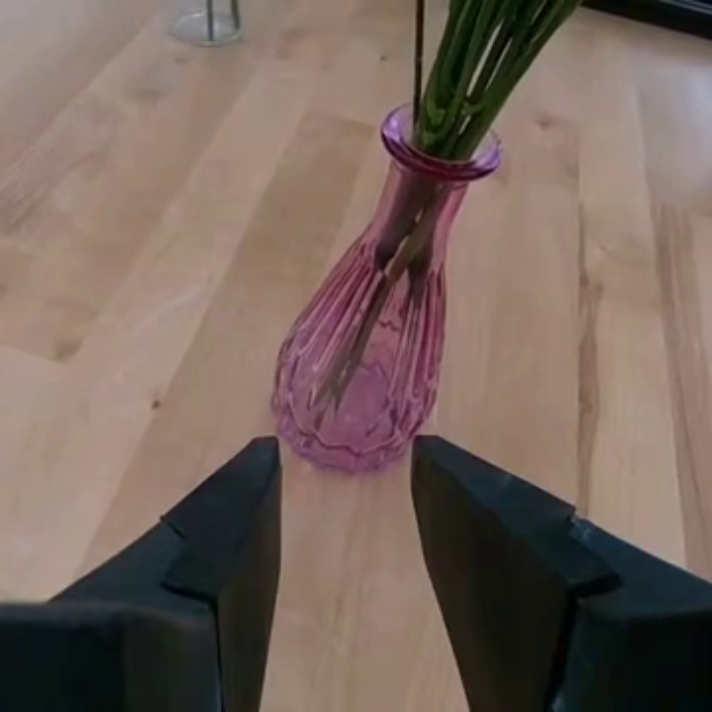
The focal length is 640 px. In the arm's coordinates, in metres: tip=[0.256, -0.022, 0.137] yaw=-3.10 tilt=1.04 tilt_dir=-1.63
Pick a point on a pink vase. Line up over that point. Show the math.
Pink vase: pixel (360, 355)
Where the gripper would land: (244, 682)
Error right in the picture ≈ 0.031 m
Error up in the picture ≈ 0.096 m
Picture right, in the arm's axes = (cos(yaw), sin(yaw)) = (cos(-3.10), sin(-3.10)) = (-0.999, -0.042)
Picture up, in the arm's axes = (-sin(yaw), cos(yaw)) = (0.042, -0.999)
Move = error right × picture right + error up × picture up = 0.031 × (-0.999, -0.042) + 0.096 × (0.042, -0.999) = (-0.027, -0.097) m
New position = tip + move = (0.256, -0.022) + (-0.027, -0.097) = (0.229, -0.119) m
Length of the move = √((-0.027)² + (-0.097)²) = 0.101 m
Lined up to begin with (within 0.02 m)? 0.101 ≥ 0.02, so no
